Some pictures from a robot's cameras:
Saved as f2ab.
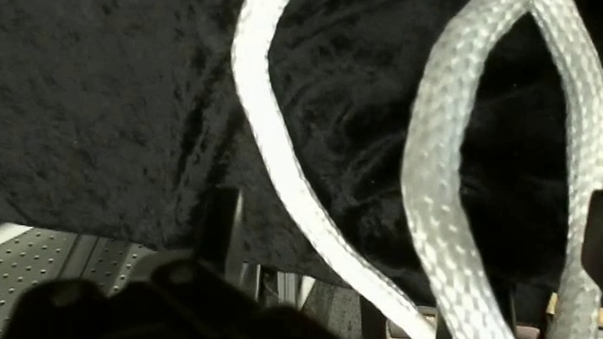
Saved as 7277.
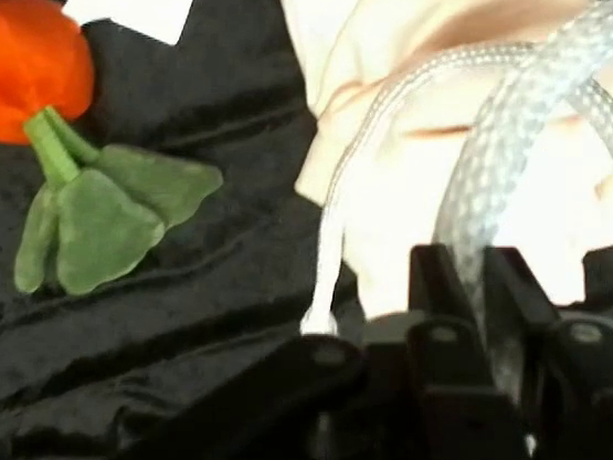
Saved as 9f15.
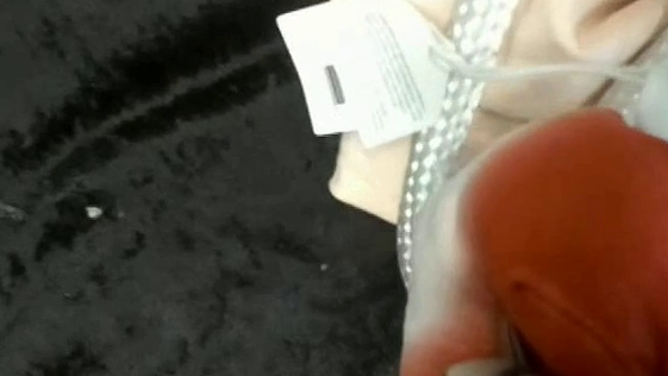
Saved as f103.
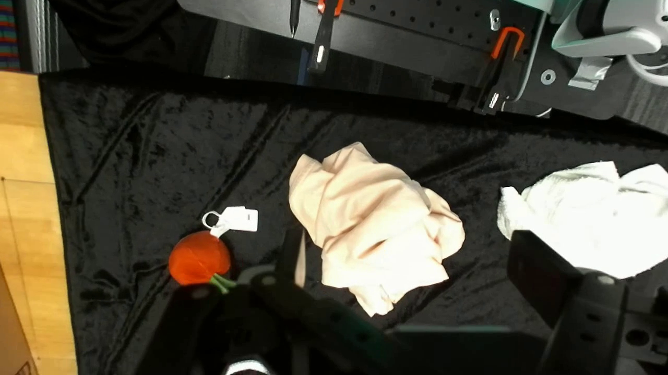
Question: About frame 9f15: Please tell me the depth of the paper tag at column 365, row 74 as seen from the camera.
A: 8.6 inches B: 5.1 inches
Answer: A

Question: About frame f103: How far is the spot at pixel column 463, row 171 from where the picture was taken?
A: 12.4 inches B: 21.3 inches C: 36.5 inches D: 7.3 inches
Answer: B

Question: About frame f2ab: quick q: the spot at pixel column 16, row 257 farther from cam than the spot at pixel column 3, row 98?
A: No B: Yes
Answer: B

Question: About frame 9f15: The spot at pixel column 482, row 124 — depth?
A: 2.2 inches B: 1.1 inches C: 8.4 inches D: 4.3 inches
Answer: C

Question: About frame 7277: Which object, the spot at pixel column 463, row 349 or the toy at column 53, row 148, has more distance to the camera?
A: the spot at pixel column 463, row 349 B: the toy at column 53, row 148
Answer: B

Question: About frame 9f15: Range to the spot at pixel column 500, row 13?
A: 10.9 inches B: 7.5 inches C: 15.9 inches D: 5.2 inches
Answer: B

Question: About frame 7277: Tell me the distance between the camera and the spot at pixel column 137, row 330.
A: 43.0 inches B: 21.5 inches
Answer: B

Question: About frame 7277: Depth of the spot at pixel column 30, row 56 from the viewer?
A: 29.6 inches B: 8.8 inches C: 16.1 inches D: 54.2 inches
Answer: C

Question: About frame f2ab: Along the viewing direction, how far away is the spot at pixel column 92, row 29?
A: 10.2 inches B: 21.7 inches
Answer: A

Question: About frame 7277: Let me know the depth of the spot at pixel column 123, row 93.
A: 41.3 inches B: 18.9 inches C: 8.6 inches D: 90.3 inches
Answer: B

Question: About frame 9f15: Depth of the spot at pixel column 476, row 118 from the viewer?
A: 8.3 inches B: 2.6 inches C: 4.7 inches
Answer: A

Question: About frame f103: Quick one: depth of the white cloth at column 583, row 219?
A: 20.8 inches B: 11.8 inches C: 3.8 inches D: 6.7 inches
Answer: A

